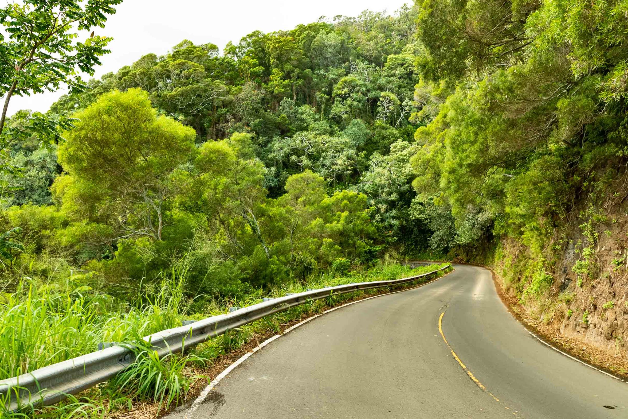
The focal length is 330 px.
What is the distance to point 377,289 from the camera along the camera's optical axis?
15083 mm

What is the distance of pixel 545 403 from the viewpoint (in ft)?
14.0

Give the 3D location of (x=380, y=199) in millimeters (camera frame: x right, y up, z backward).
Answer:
(7754, 1142, -38214)

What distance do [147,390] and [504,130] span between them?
10.4 m

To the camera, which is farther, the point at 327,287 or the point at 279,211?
the point at 279,211

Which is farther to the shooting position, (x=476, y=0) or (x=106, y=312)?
(x=476, y=0)

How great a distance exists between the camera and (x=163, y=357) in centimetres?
368

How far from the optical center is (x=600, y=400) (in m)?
4.58

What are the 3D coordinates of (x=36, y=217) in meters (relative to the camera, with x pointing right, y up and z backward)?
(-15.03, -0.45, -18.00)

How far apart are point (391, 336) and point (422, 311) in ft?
14.6

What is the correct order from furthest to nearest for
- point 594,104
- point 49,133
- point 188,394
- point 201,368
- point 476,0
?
point 476,0 → point 594,104 → point 49,133 → point 201,368 → point 188,394

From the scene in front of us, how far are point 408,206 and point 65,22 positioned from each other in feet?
127

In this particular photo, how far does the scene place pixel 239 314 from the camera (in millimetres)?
5535

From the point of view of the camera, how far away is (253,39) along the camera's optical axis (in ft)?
191

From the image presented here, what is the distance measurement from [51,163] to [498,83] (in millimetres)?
39117

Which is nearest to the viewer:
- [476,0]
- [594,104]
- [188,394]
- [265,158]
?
[188,394]

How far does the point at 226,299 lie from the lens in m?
10.6

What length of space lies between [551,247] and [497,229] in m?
11.5

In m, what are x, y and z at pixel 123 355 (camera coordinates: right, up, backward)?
(-1.89, -1.45, -3.28)

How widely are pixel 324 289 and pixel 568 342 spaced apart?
6311 mm

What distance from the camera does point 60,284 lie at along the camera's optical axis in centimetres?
624

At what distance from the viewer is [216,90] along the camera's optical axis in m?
43.4

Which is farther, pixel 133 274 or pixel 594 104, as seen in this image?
pixel 133 274
